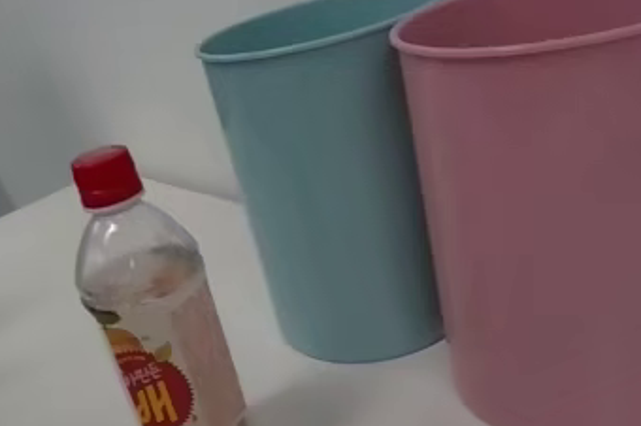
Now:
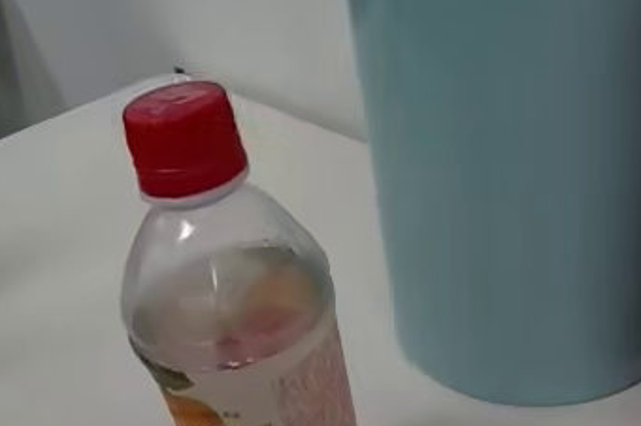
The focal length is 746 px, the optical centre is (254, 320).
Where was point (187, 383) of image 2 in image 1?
[117, 318]
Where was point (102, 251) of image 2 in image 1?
[59, 304]
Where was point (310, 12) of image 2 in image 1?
[211, 114]
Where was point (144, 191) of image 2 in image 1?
[85, 206]
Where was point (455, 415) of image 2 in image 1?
[318, 374]
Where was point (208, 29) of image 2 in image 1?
[135, 133]
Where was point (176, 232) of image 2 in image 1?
[105, 230]
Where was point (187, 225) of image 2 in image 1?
[111, 224]
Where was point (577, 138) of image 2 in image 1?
[355, 171]
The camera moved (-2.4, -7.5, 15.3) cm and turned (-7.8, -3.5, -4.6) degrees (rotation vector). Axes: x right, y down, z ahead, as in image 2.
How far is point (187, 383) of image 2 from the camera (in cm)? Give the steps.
In image 1: (117, 318)
Lens distortion: small
With the camera's turn undone = (117, 318) rotated by (7.8, 3.5, 4.6) degrees = (167, 207)
Shift in y = 207 - 383 = -176 px
Pixels from centre = 207 - 320 = -113 px
Depth = (focal length · move down - pixels from centre · move ahead) / shift = (746 · (-7.5) - (-113) · 15.3) / (-176) = (-5595 - (-1728.9)) / (-176) = -3866.1 / (-176) = 22.0 cm
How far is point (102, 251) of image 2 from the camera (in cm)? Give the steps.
In image 1: (59, 304)
Lens distortion: small
With the camera's turn undone = (59, 304) rotated by (7.8, 3.5, 4.6) degrees = (111, 189)
Shift in y = 189 - 251 = -62 px
Pixels from centre = 189 - 320 = -131 px
Depth = (focal length · move down - pixels from centre · move ahead) / shift = (746 · (-7.5) - (-131) · 15.3) / (-62) = (-5595 - (-2004.3)) / (-62) = -3590.7 / (-62) = 57.9 cm
